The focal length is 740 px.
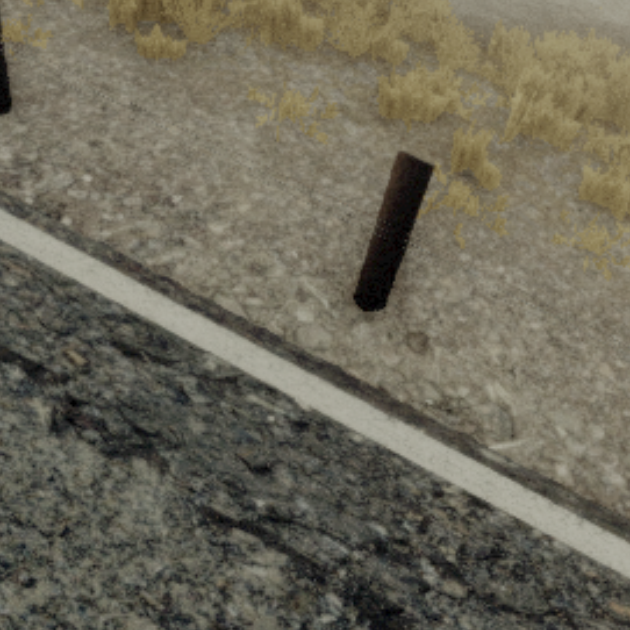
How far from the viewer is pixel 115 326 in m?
3.53

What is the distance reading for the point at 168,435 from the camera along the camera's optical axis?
3215 millimetres

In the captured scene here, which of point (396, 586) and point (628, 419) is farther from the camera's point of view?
point (628, 419)

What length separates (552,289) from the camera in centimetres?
438

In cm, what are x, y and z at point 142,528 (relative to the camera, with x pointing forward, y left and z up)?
(294, 62, -76)

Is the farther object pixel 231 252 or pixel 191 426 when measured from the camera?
pixel 231 252

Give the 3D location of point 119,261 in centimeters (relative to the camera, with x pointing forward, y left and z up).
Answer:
(387, 97, 29)

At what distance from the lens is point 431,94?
5.05 meters

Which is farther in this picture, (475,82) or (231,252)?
(475,82)

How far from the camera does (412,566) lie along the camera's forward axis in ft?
9.92

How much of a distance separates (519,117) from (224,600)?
4.00 meters

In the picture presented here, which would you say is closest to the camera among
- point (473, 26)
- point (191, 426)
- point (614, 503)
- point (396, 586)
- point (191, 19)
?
point (396, 586)

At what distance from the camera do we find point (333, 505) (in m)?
3.14

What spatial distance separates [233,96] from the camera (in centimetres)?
508

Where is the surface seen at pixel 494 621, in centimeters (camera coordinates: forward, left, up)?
(293, -69, -114)

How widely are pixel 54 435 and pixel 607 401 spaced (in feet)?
8.83

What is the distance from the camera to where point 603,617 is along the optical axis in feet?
9.90

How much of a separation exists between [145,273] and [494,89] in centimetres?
344

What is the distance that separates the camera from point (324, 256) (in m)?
4.25

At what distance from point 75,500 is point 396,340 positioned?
171 cm

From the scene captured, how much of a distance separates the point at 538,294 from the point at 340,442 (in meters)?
1.71

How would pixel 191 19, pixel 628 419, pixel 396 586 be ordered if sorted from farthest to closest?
1. pixel 191 19
2. pixel 628 419
3. pixel 396 586

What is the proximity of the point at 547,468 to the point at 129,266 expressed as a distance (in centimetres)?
228
